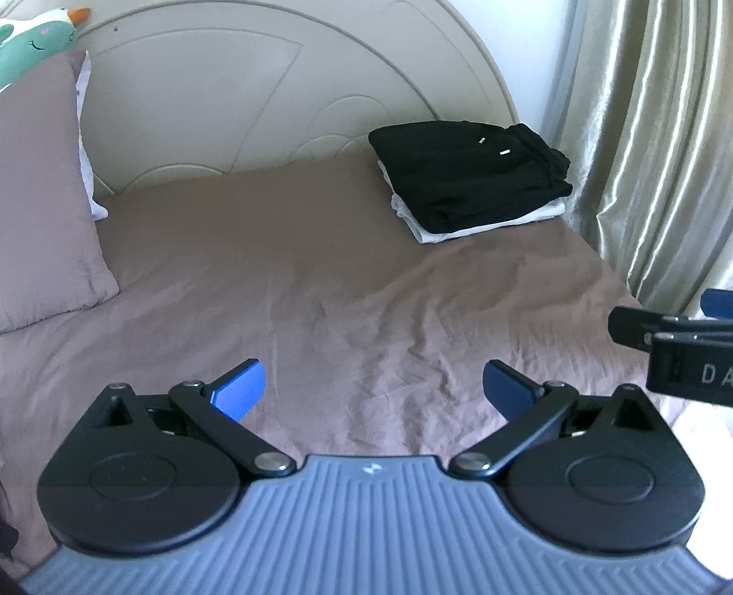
<question>Work out how far the brown sheet located at x=320, y=298 is from the folded white garment located at x=433, y=237.</question>
<answer>About 0.192 meters.</answer>
<question>Could you estimate how far the point at x=536, y=262 is from the camera?</question>
<answer>I'd estimate 0.488 meters.</answer>
<question>How far away does the folded white garment located at x=433, y=237 sit from the point where this was shot?</question>
<answer>The camera is 0.491 meters from the folded white garment located at x=433, y=237.</answer>
<question>Distance between the point at x=483, y=480 and the point at x=536, y=262 please</question>
<answer>About 0.498 meters.</answer>
<question>When you look at this picture and think about how far things are from the camera, which would you say is nearer, the point at x=422, y=471 or the brown sheet located at x=320, y=298?</question>
<answer>The closer one is the point at x=422, y=471.</answer>
<question>Measured from the camera, is the point at x=319, y=294 farther than the point at x=483, y=480? Yes or no?</question>
<answer>Yes</answer>
<question>checking depth order, the point at x=545, y=401 or the point at x=391, y=302 nearer the camera?</question>
<answer>The point at x=545, y=401 is closest.</answer>
<question>What distance is the point at x=485, y=414 from the camera at?</question>
<answer>The point at x=485, y=414 sits about 0.336 meters away.</answer>
